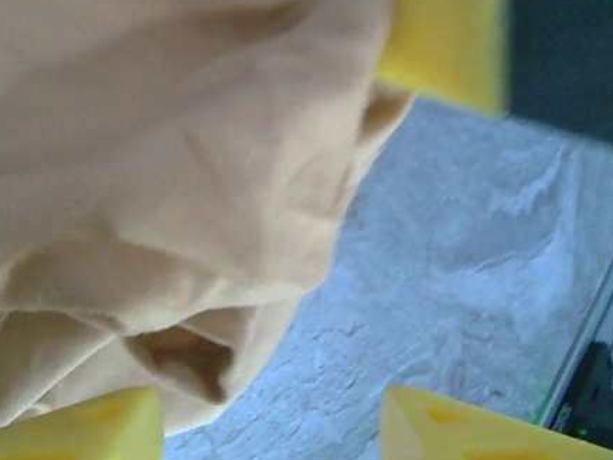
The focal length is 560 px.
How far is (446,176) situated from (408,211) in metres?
0.041

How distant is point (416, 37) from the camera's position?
0.110 metres

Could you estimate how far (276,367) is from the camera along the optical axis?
203 millimetres

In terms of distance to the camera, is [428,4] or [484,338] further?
[484,338]

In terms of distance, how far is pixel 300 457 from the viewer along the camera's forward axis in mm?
210

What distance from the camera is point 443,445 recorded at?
0.072m

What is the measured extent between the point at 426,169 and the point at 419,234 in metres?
0.034

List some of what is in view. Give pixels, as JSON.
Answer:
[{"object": "inside-out t-shirt", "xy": [88, 152]}]

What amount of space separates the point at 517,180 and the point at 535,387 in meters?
0.129

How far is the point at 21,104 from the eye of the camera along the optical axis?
0.131 m

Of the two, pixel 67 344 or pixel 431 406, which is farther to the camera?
pixel 67 344

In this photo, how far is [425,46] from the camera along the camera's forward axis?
0.357 feet

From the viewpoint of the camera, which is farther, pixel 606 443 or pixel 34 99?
pixel 606 443

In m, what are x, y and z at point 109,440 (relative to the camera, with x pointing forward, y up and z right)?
(0.070, -0.027, -0.025)

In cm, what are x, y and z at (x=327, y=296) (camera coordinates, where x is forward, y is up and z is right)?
(22.5, -2.6, 0.8)

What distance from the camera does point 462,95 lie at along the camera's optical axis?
0.351ft

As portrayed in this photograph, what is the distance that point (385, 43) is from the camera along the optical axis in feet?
0.377

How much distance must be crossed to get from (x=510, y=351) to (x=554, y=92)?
10.40 inches
